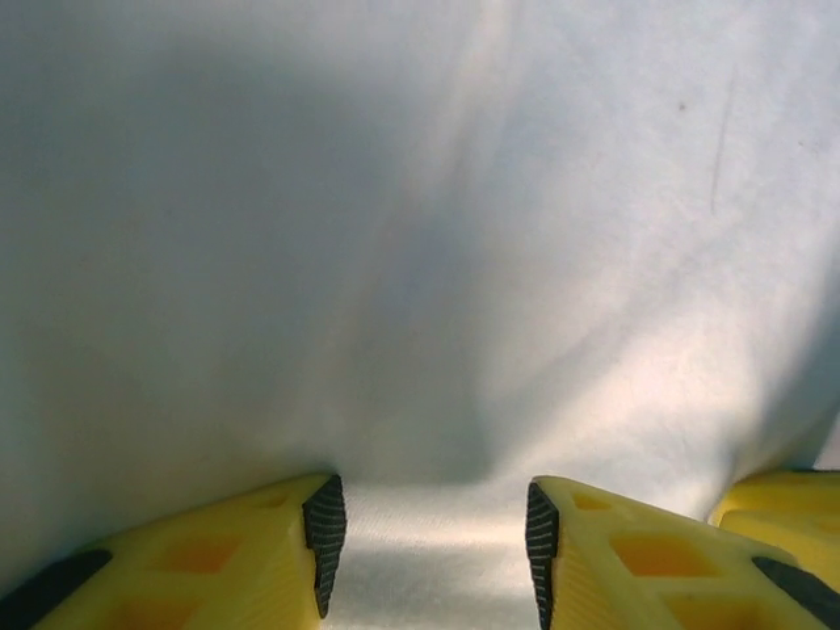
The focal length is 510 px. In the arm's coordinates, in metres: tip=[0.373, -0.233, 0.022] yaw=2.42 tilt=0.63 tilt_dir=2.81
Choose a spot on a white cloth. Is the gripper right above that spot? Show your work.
White cloth: at (441, 252)
Where the gripper would land: (403, 480)
Error right in the image ≈ 0.009 m
Error up in the image ≈ 0.045 m
Image right, in the arm's axes = (cos(yaw), sin(yaw)) = (cos(2.42), sin(2.42)) = (-0.751, 0.661)
Image up, in the arm's axes = (-sin(yaw), cos(yaw)) = (-0.661, -0.751)
Move = error right × image right + error up × image up = 0.009 × (-0.751, 0.661) + 0.045 × (-0.661, -0.751) = (-0.037, -0.028) m
New position = tip + move = (0.373, -0.233) + (-0.037, -0.028) = (0.336, -0.261) m
Distance to move = √((-0.037)² + (-0.028)²) = 0.046 m
Lined up (within 0.02 m)? 0.046 ≥ 0.02, so no
